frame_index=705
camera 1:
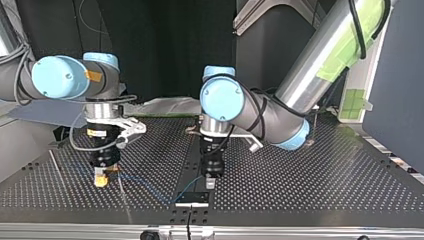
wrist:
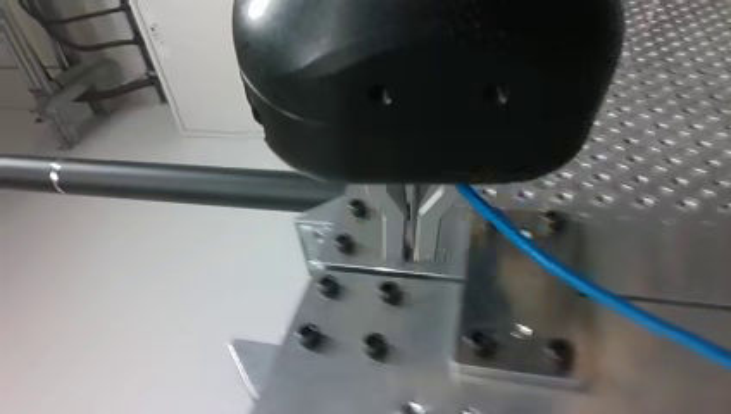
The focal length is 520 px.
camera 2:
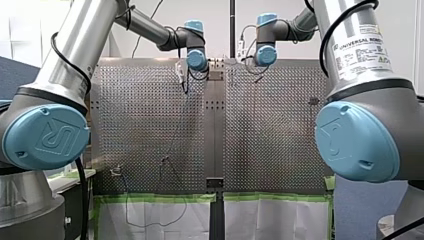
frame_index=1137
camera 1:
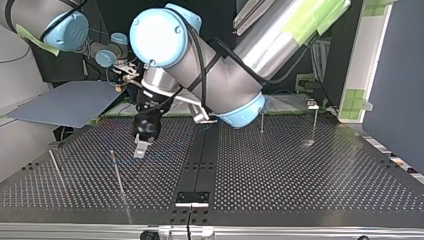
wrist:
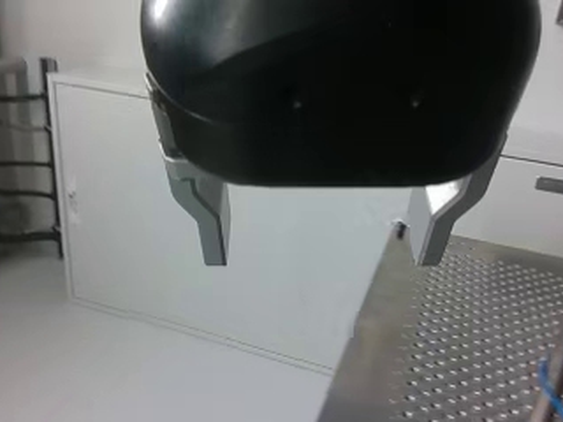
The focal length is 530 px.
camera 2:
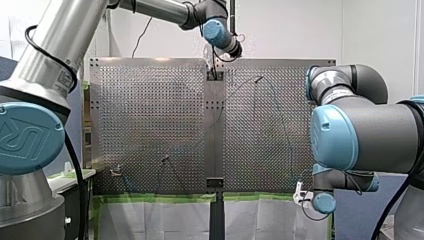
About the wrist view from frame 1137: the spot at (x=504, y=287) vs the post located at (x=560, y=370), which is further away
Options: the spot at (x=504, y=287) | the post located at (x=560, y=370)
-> the spot at (x=504, y=287)
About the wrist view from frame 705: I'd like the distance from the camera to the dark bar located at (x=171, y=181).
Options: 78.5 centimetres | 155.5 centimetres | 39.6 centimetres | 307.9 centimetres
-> 39.6 centimetres
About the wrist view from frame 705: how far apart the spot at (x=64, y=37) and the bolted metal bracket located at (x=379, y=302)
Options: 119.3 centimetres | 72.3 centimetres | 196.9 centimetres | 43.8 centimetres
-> 196.9 centimetres
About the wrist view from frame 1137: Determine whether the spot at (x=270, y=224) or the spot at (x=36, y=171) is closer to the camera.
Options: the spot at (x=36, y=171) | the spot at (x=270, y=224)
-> the spot at (x=270, y=224)
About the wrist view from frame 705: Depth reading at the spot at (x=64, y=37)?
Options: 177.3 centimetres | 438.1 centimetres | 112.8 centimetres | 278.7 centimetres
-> 177.3 centimetres
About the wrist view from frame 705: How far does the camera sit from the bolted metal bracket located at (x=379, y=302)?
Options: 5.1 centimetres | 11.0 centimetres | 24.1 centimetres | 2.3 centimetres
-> 24.1 centimetres
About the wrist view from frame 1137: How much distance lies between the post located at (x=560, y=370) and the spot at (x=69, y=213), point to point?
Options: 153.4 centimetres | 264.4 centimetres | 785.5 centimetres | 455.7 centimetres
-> 153.4 centimetres
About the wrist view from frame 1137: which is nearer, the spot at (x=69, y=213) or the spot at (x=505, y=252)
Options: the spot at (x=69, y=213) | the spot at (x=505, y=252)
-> the spot at (x=505, y=252)
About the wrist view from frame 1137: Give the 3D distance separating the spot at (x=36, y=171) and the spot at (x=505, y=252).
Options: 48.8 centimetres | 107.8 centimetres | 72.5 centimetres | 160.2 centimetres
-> 160.2 centimetres
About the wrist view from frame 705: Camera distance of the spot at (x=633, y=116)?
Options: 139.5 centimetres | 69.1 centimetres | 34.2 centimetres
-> 34.2 centimetres
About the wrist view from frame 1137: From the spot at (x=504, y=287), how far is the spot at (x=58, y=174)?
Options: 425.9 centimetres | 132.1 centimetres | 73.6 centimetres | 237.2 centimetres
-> 132.1 centimetres
